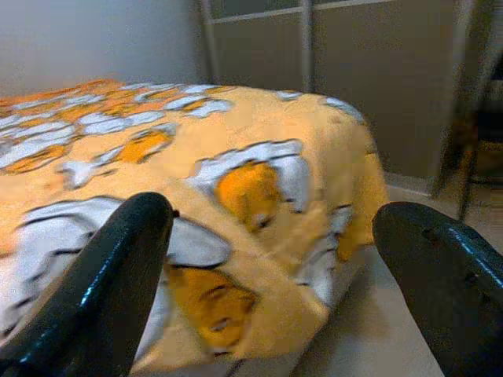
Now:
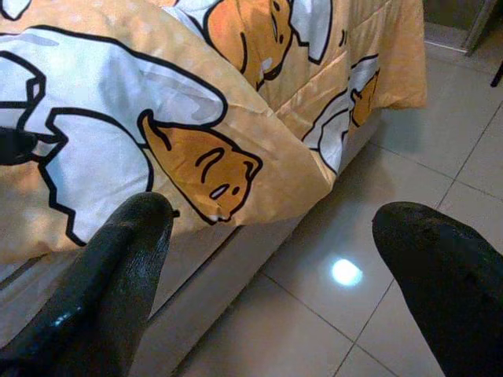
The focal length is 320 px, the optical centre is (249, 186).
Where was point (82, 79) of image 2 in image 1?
hidden
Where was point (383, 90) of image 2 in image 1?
[361, 230]
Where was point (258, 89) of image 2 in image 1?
[256, 236]
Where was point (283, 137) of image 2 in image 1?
[276, 275]
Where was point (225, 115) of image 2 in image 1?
[229, 258]
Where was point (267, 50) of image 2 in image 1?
[261, 206]
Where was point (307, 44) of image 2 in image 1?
[293, 200]
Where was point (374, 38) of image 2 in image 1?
[345, 192]
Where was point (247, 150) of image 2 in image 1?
[247, 287]
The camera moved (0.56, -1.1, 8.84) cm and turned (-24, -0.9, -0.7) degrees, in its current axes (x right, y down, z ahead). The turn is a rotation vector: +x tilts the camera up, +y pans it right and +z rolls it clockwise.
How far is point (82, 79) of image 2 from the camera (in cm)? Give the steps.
Match in image 1: hidden, so can't triangulate
Depth ≈ 27.3 cm
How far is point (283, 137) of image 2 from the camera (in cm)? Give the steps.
Match in image 1: (276, 275)
Lens distortion: small
Without the rotation = (276, 275) rotated by (24, 0.9, 0.7) degrees = (280, 139)
Parallax in x = 280 - 283 = -3 px, too small to triangulate
Depth ≈ 38.7 cm
